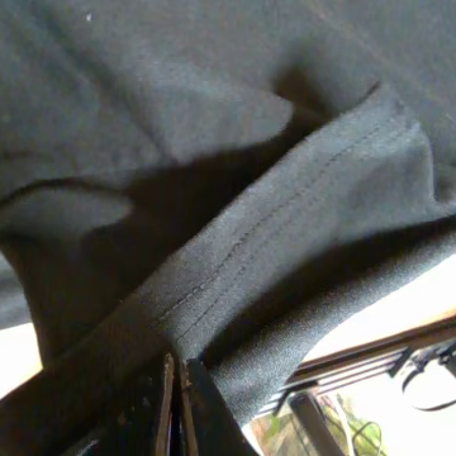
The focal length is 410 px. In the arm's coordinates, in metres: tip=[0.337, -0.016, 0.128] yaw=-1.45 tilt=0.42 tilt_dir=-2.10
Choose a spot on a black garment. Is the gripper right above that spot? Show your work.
Black garment: at (101, 131)
Where the gripper would land: (81, 131)
Offset right in the picture ≈ 0.010 m
Offset up in the picture ≈ -0.001 m
Picture right, in the arm's axes = (cos(yaw), sin(yaw)) = (cos(-1.45), sin(-1.45)) = (0.121, -0.993)
Picture up, in the arm's axes = (-sin(yaw), cos(yaw)) = (0.993, 0.121)
Move = offset right * picture right + offset up * picture up = 0.010 * (0.121, -0.993) + (-0.001) * (0.993, 0.121) = (0.000, -0.010) m
New position = tip + move = (0.337, -0.016) + (0.000, -0.010) = (0.337, -0.026) m
Length of the move = sqrt(0.000^2 + (-0.010)^2) = 0.010 m
Lined up (within 0.02 m)? 0.010 < 0.02, so yes
